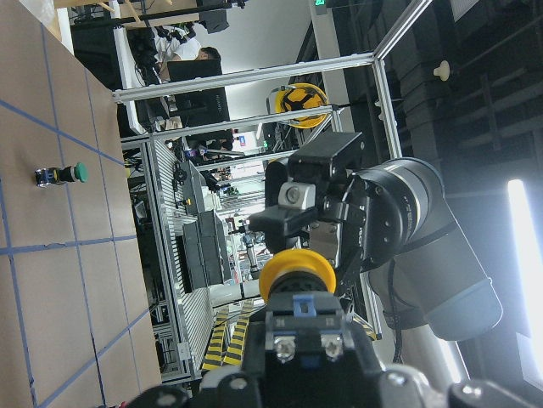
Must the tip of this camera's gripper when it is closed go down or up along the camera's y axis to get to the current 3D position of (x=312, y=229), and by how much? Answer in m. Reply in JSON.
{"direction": "up", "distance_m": 0.043}

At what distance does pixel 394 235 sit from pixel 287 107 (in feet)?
6.030

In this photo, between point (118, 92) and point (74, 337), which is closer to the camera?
point (74, 337)

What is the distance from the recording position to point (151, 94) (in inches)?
51.23

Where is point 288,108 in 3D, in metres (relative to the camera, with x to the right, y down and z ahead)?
(0.073, -0.503, 2.039)

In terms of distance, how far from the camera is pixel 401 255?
0.400m

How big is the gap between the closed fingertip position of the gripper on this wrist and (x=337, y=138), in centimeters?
13.5

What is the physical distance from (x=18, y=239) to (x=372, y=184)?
1.895ft

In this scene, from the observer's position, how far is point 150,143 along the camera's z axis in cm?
189.4

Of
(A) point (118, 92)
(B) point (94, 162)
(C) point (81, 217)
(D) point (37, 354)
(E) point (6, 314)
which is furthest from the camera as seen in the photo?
(A) point (118, 92)

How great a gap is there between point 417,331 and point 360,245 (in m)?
0.269

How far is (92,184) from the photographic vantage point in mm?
969

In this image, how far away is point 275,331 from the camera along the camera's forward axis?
5.30 inches

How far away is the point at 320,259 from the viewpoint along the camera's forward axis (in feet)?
0.637

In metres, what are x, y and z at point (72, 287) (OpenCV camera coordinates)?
(-0.392, 0.160, 0.766)

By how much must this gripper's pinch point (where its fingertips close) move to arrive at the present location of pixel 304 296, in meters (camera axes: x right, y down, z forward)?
(0.000, -0.020, 0.002)

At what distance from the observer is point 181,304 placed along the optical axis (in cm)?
187.4

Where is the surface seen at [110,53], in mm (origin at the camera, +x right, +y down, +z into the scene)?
(-785, -729, 1892)

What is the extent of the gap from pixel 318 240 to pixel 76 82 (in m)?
0.966

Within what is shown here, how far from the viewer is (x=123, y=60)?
190.2cm

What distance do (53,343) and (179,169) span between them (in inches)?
69.58

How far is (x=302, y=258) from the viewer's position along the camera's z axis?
195mm

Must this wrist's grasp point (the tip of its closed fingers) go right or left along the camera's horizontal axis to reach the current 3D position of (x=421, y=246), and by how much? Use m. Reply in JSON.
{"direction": "right", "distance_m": 0.133}

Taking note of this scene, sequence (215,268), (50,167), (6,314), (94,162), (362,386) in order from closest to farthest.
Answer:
1. (362,386)
2. (6,314)
3. (50,167)
4. (94,162)
5. (215,268)

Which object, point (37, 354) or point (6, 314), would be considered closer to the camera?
point (6, 314)

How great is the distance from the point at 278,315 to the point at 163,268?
1.770 m

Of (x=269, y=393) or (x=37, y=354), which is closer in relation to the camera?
(x=269, y=393)
